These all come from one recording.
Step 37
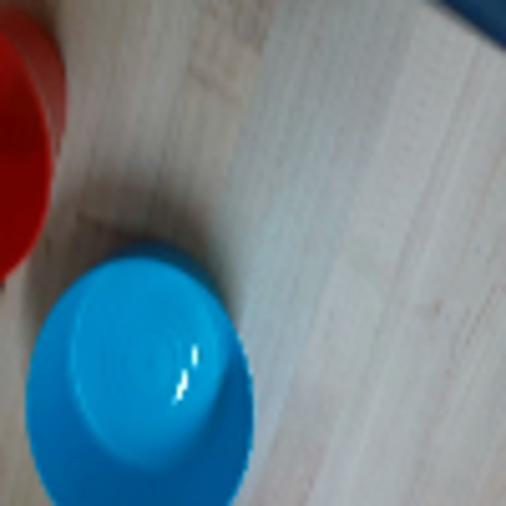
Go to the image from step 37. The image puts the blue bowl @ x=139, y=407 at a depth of 375 millimeters.
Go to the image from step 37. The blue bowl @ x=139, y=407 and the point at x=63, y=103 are 140 millimeters apart.
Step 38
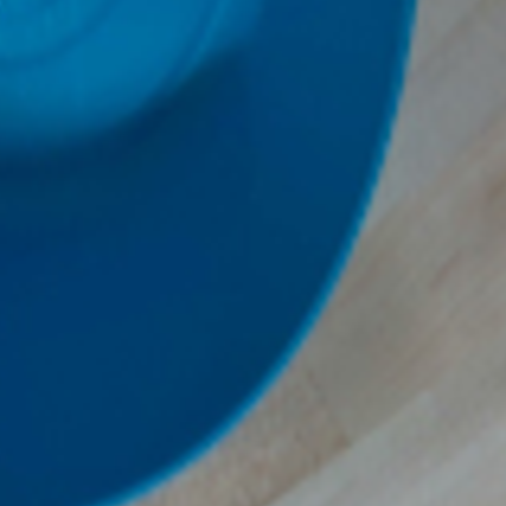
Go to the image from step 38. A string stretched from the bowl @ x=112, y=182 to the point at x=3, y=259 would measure 22 millimeters.
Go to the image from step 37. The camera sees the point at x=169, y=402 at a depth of 375 millimeters.
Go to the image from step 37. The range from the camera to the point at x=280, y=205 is 346 millimeters.
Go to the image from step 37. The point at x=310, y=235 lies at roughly 351 millimeters from the camera.
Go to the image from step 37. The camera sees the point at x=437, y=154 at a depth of 340 millimeters.
